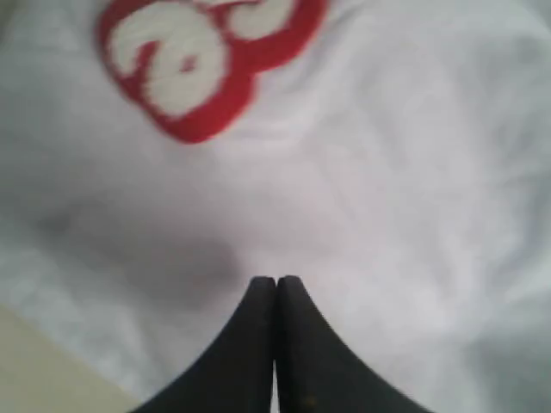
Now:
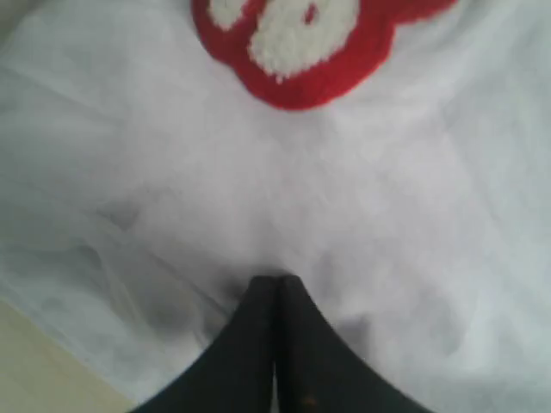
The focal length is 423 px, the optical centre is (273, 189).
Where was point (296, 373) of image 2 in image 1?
on the gripper
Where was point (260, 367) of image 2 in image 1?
on the gripper
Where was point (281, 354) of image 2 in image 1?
on the gripper
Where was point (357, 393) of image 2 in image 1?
on the gripper
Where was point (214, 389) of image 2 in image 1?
on the gripper
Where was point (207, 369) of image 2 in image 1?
on the gripper
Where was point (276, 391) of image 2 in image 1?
on the gripper
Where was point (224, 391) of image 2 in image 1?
on the gripper
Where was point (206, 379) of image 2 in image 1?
on the gripper
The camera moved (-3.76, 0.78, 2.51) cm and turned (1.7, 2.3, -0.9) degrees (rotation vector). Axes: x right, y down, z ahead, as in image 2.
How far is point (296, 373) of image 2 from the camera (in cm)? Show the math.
Match in image 1: it moves with the camera, so can't triangulate
Depth ≈ 7.2 cm
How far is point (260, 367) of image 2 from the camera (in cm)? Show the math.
Match in image 1: it moves with the camera, so can't triangulate
Depth ≈ 7.6 cm
